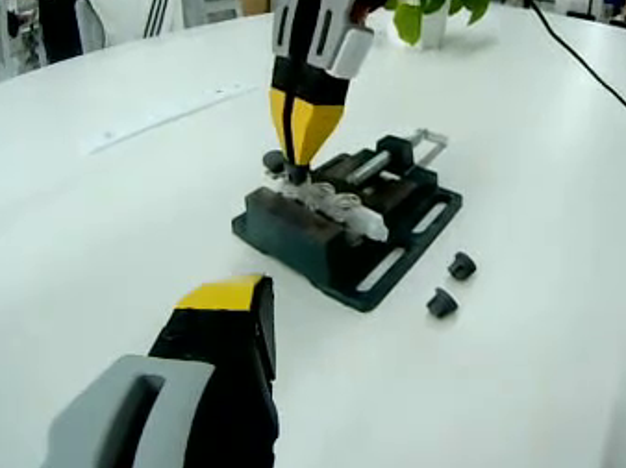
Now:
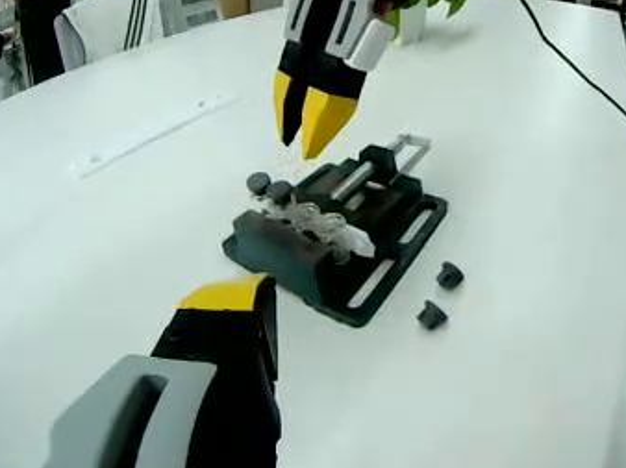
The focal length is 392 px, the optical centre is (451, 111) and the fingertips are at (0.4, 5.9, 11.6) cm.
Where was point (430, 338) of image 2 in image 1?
[438, 326]
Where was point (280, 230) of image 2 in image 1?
[293, 209]
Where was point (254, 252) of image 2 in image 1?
[264, 231]
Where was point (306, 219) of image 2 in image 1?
[320, 197]
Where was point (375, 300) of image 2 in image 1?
[383, 287]
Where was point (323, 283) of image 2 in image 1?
[332, 264]
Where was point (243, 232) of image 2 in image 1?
[254, 210]
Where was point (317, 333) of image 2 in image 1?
[323, 317]
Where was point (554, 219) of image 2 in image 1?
[566, 218]
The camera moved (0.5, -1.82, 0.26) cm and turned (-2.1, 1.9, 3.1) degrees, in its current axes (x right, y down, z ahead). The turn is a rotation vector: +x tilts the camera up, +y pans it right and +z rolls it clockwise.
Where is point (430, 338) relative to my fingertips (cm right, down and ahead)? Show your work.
In image 1: (438, 326)
Lens distortion: too large to triangulate
Depth by eye ~ 22.0 cm
Right of the camera ~ -1.4 cm
Down from the camera ~ 14.5 cm
Offset = (right, down, depth) - fingertips = (-1.4, 14.5, 22.0) - (0.4, 5.9, 11.6) = (-1.8, 8.6, 10.4) cm
Would the fingertips close on that exact spot? no
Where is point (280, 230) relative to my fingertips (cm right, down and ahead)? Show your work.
In image 1: (293, 209)
Lens distortion: too large to triangulate
Depth by eye ~ 23.8 cm
Right of the camera ~ -11.6 cm
Down from the camera ~ 8.0 cm
Offset = (right, down, depth) - fingertips = (-11.6, 8.0, 23.8) - (0.4, 5.9, 11.6) = (-12.0, 2.1, 12.2) cm
Would the fingertips close on that exact spot? no
